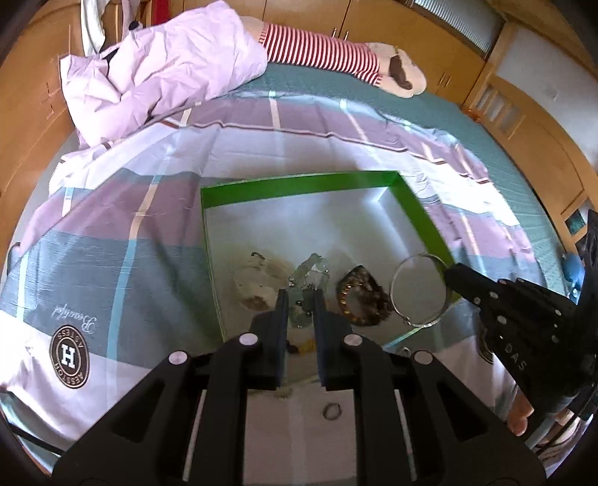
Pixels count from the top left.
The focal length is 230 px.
Find the depth of the surface at (228,237). Answer in centimeters. Round it. Write numbers in words.
=> Twenty-seven centimetres
So how far is the surface at (289,152) from the surface at (228,237) (centimeters)? Round it. Write numbers in words.
=> Twenty centimetres
Could you tell me how far apart the surface at (265,392) and the surface at (400,293) really are (centimeters)? Round it. Write numbers in words.
=> Twenty-one centimetres
Give me the direct distance from the surface at (162,293) to the surface at (314,131). Answer in centimeters. Round it. Write numbers in words.
=> Forty-one centimetres
Looking at this photo, would you say the surface at (314,131) is nearer to the camera than the surface at (258,386)? (yes/no)
=> No
